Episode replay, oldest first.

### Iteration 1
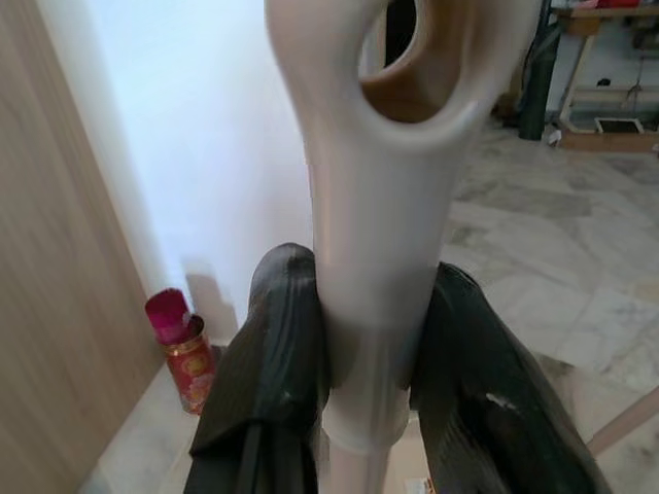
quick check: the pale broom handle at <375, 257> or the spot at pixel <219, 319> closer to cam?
pale broom handle at <375, 257>
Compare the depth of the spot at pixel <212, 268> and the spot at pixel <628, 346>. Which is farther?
spot at pixel <628, 346>
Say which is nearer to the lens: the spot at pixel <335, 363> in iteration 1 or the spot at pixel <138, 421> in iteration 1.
spot at pixel <335, 363> in iteration 1
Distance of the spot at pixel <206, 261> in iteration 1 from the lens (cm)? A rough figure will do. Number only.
95

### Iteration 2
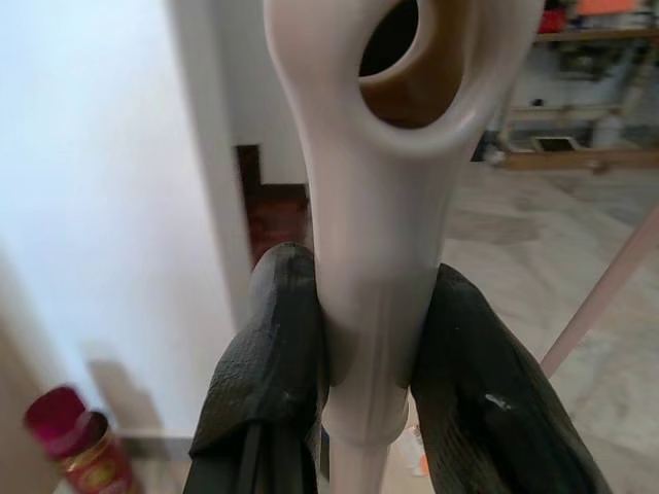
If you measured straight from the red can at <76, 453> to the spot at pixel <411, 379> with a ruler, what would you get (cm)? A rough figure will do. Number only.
90
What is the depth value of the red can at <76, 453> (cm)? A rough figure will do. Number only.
76
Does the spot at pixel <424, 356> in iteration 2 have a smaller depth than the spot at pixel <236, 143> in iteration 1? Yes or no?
Yes
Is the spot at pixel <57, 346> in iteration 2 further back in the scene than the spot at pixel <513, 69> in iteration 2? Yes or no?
Yes
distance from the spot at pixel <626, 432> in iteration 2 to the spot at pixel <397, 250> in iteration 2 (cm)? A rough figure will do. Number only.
117
